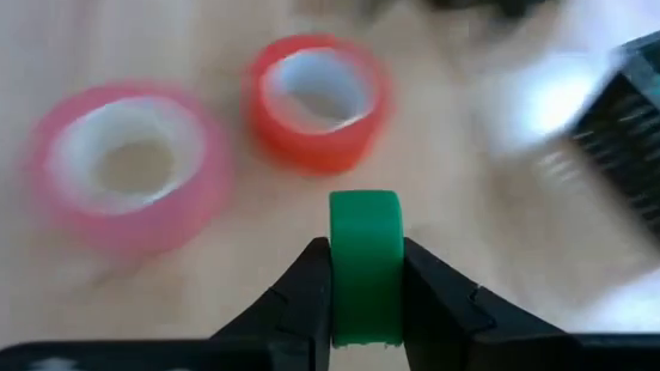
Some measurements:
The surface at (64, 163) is 2.4 centimetres above the table.
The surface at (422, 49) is 0.0 centimetres above the table.
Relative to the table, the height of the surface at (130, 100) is 2.4 centimetres.
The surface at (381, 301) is 6.3 centimetres above the table.
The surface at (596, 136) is 1.7 centimetres above the table.
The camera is 15.1 centimetres above the table.
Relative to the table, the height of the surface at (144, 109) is 2.2 centimetres.
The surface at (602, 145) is 1.6 centimetres above the table.
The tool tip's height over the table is 4.9 centimetres.
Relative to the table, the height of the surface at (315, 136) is 2.4 centimetres.
